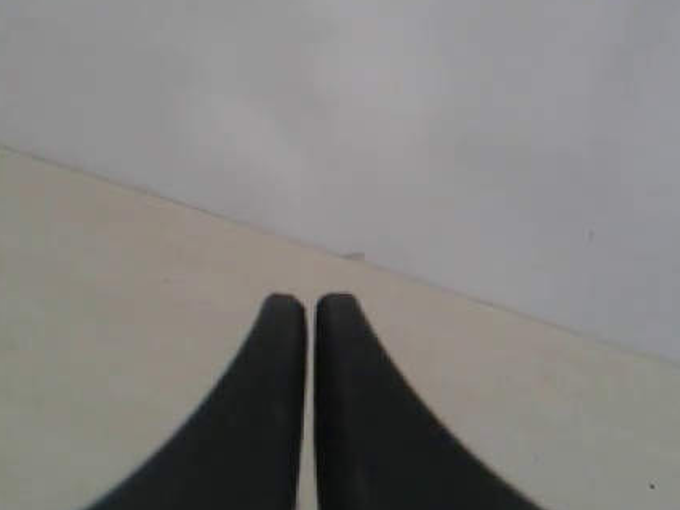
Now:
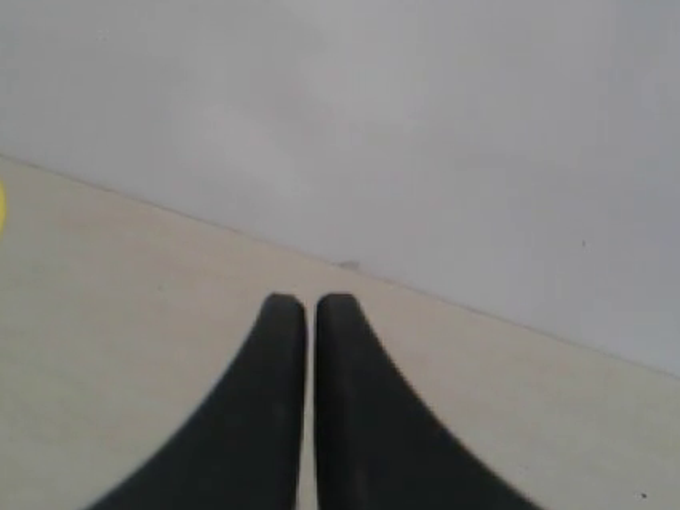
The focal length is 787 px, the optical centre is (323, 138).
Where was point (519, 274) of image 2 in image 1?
[524, 266]
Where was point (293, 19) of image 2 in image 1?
[298, 11]
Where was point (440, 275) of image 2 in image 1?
[445, 267]
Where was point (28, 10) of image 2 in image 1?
[31, 1]
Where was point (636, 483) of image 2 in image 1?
[641, 476]
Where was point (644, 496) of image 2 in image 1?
[649, 489]
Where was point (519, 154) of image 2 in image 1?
[524, 146]
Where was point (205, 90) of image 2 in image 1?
[209, 81]
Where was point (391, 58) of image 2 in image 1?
[396, 49]
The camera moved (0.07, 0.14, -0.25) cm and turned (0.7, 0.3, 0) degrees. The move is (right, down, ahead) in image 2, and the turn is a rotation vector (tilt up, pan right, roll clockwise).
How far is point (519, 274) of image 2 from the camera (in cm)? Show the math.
Match in image 1: (524, 266)
Lens distortion: small
Corrected for the turn = (524, 266) rotated by (-0.7, -0.3, 0) degrees = (520, 276)
Shift in y = 276 - 274 = 2 px, too small to triangulate
Depth: about 75.1 cm
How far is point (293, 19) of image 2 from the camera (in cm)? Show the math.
Match in image 1: (298, 11)
Lens distortion: small
Corrected for the turn = (298, 11) rotated by (-0.7, -0.3, 0) degrees = (294, 21)
Shift in y = 21 - 19 = 2 px, too small to triangulate
Depth: about 76.8 cm
